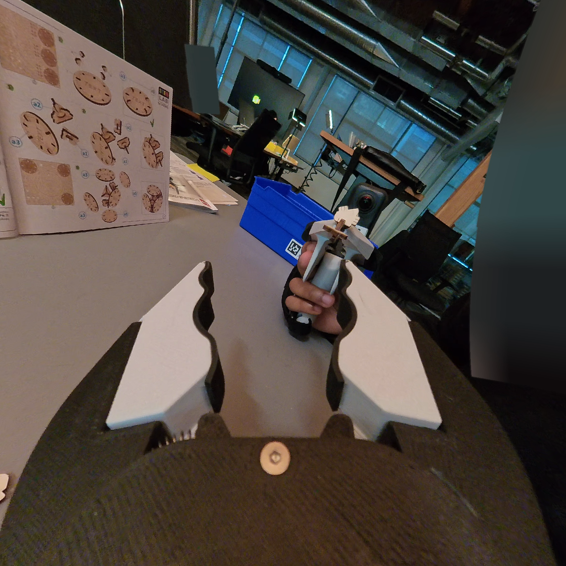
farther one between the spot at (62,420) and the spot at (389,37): The spot at (389,37).
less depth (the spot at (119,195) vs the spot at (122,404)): The spot at (122,404).
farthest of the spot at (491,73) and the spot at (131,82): The spot at (491,73).
